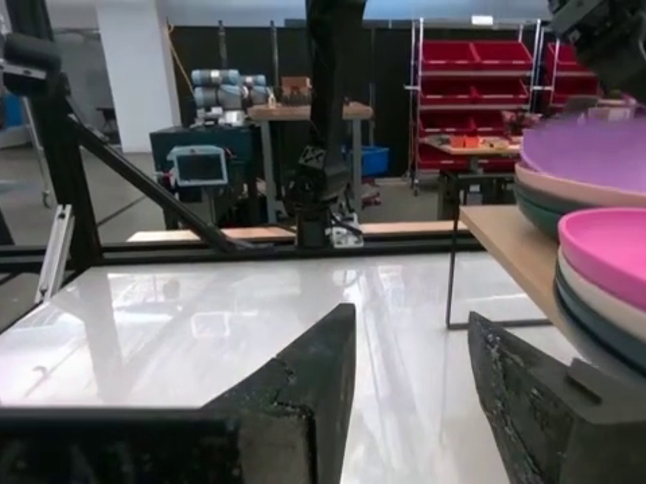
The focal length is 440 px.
line length the surface at (613, 222) to the surface at (172, 186) (centimetres):
265
measured depth of the surface at (182, 148) (centimetres):
252
greater camera distance (the surface at (380, 28), the surface at (269, 116)):
surface at (380, 28)
